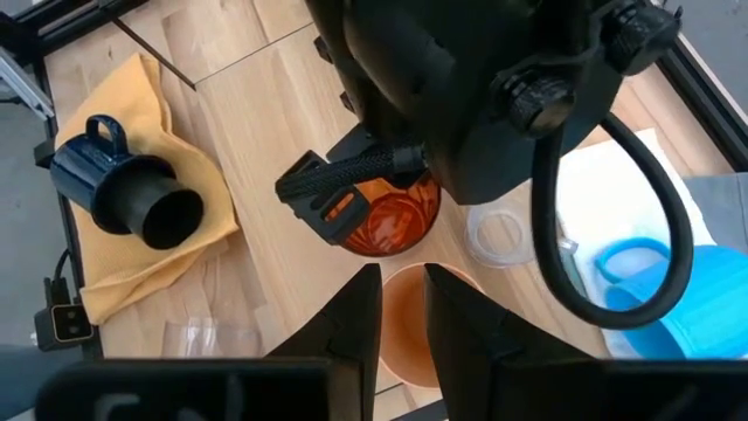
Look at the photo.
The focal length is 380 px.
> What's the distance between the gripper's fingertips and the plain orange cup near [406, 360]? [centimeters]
Distance from the claw tips to the plain orange cup near [406, 360] is estimated at 14.5 cm.
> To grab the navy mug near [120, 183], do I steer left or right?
Relative to the end effector, the navy mug near [120, 183] falls on the left.
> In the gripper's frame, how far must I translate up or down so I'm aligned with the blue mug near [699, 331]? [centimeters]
For the arm to point straight at the blue mug near [699, 331], its up/down shift in the gripper's own frame is 11.7 cm down.
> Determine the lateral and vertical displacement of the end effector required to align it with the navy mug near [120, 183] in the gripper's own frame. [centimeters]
To line the gripper up with the navy mug near [120, 183] in its own frame, it should move 28.2 cm to the left and 5.6 cm down.
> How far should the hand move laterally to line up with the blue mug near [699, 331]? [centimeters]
Laterally, the blue mug near [699, 331] lies away from the gripper tips by 22.3 cm to the right.
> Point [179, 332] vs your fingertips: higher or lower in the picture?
Point [179, 332] is lower in the picture.
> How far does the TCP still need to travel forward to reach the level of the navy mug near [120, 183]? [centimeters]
The along-axis distance from the fingertips to the navy mug near [120, 183] works out to 29.4 cm.
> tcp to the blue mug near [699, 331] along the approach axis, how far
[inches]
The forward offset of the blue mug near [699, 331] from the gripper's fingertips along the approach axis is 4.9 in.
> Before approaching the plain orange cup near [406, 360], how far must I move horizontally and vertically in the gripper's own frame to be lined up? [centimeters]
To line the gripper up with the plain orange cup near [406, 360] in its own frame, it should move 1.1 cm to the right and 11.3 cm down.
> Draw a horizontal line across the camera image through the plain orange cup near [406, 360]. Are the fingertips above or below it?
In the camera image, the fingertips are above the plain orange cup near [406, 360].
